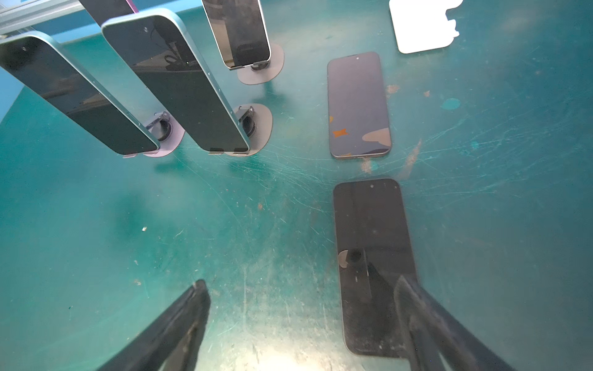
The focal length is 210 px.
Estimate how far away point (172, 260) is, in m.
0.254
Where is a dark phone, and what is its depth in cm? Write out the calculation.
Position in the image: (375, 257)
Edge pixels: (339, 272), (415, 265)
Apparent size = sqrt((415 - 339)^2 + (272 - 265)^2) = 76 px
Physical size: about 6.9 cm
Depth = focal length * physical size / apparent size = 210 * 6.9 / 76 = 19.1 cm
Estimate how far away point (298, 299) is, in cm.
20.7
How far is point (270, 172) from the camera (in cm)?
26.6
